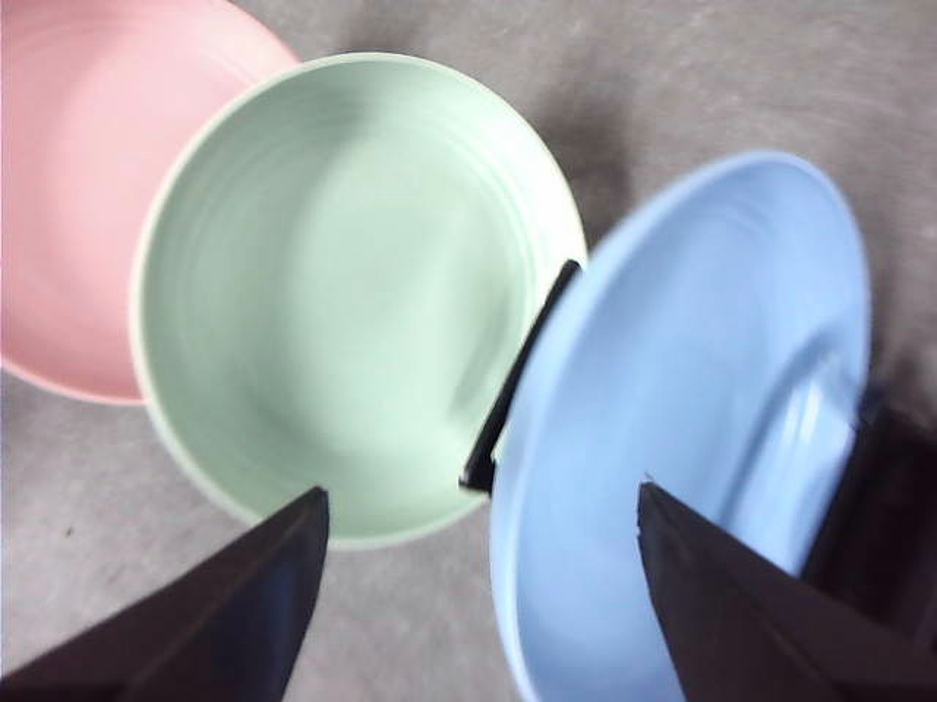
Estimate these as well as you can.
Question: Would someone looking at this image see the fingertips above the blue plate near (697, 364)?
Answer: No.

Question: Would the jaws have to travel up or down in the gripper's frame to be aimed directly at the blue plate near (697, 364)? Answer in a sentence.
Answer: For pointing at the blue plate near (697, 364), the required vertical shift in the gripper frame is down.

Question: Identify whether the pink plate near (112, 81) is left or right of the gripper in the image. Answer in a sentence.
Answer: The pink plate near (112, 81) is positioned to the gripper's left.

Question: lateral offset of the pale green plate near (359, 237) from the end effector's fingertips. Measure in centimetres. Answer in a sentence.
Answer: To line the gripper up with the pale green plate near (359, 237), it needs to move 5.2 cm left.

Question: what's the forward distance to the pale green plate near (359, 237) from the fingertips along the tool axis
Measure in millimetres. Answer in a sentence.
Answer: Looking down the gripper's axis, the fingertips are behind the pale green plate near (359, 237) by 173 mm.

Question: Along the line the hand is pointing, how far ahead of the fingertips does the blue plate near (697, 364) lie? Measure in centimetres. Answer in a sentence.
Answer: The fingertips would draw level with the blue plate near (697, 364) after a forward move of 12.5 cm.

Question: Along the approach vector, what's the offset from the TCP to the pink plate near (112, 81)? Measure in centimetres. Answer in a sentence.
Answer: Looking down the gripper's axis, the fingertips are behind the pink plate near (112, 81) by 23.3 cm.

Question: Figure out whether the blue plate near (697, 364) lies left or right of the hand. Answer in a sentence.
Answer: For alignment with the blue plate near (697, 364), the direction of travel is right.

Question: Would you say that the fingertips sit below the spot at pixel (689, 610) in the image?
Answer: No.

